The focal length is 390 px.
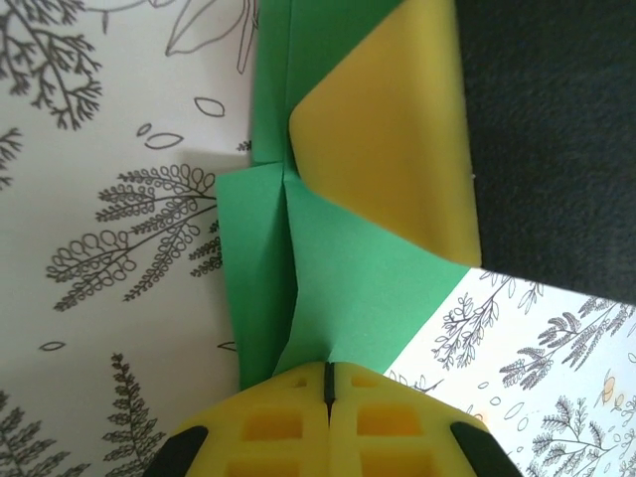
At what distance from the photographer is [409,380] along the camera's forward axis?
112 mm

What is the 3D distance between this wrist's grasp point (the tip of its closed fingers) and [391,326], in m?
0.022

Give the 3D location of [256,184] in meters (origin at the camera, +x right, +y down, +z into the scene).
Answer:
(-0.013, -0.011, 0.076)

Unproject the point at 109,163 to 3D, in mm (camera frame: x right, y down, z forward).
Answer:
(-35, -13, 64)

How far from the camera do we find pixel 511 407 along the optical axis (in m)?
0.144

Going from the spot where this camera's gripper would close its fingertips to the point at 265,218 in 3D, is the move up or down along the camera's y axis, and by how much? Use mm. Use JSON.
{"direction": "up", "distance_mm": 39}

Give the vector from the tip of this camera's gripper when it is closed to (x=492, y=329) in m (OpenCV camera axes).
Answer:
(0.055, -0.004, 0.034)

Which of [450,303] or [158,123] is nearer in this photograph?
[158,123]

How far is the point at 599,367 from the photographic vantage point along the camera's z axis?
0.576 feet

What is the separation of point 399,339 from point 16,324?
0.276ft

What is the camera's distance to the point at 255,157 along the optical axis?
2.97 inches

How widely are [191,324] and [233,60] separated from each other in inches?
2.00

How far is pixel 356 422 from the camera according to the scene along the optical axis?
65mm

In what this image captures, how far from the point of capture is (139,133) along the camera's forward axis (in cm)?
6.5

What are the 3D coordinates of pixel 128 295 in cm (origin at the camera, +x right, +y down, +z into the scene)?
(-3.5, 1.0, 6.9)

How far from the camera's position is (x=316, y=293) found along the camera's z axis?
88 mm

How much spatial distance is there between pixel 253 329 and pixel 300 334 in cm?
1.2

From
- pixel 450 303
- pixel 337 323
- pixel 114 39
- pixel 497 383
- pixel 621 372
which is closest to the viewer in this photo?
pixel 114 39

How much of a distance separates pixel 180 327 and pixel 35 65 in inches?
1.93

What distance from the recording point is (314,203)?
3.26 inches

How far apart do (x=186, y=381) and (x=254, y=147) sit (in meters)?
0.049

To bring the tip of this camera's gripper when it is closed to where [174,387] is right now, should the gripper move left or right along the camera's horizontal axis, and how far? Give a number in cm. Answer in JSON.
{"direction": "left", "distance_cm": 3.1}

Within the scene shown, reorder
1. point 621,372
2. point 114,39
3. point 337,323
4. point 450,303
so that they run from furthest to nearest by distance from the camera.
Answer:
point 621,372
point 450,303
point 337,323
point 114,39

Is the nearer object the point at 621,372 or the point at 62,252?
the point at 62,252

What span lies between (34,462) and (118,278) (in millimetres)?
35

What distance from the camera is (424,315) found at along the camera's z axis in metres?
0.108
